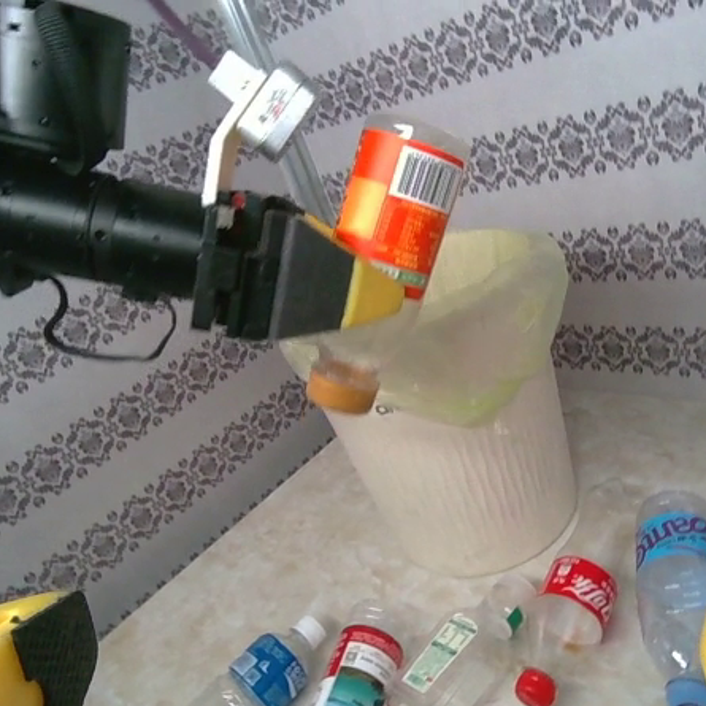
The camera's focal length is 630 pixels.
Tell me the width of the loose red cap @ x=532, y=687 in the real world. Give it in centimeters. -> 3.2 cm
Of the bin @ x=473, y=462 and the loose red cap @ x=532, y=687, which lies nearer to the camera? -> the loose red cap
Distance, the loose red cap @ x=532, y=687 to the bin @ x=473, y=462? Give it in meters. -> 0.192 m
